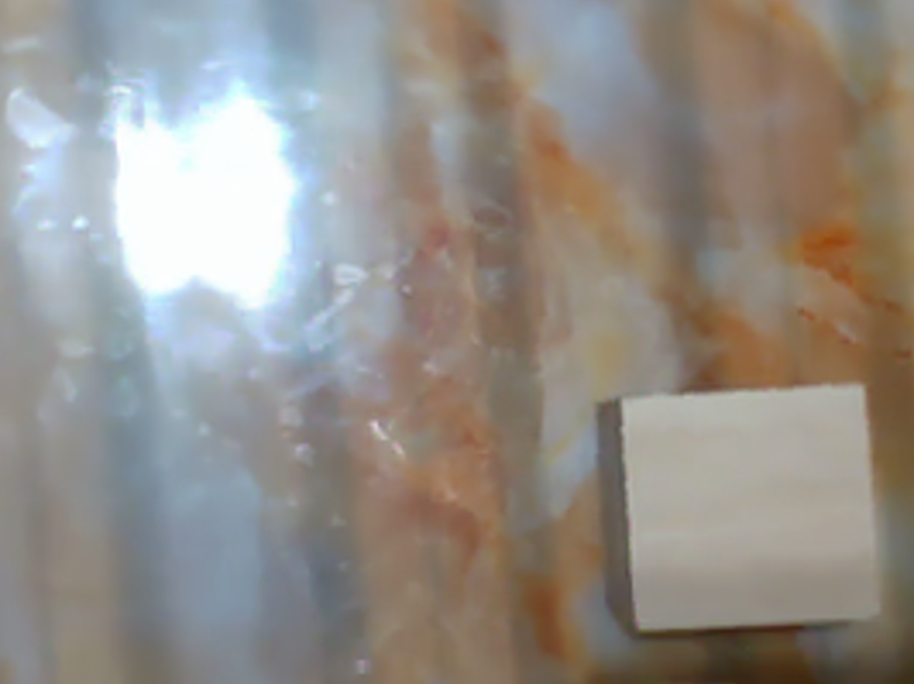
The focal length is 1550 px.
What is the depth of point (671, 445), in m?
0.319
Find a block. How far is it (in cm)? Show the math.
Pixel: (737, 465)
Opposite edges: (732, 395), (746, 628)
Size in the image = sqrt((746 - 732)^2 + (628 - 395)^2) = 233 px
Actual size: about 4.8 cm
Depth = focal length * actual size / size in the image = 1550 * 4.8 / 233 = 31.9 cm
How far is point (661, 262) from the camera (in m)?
0.368
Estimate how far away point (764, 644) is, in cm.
36.6
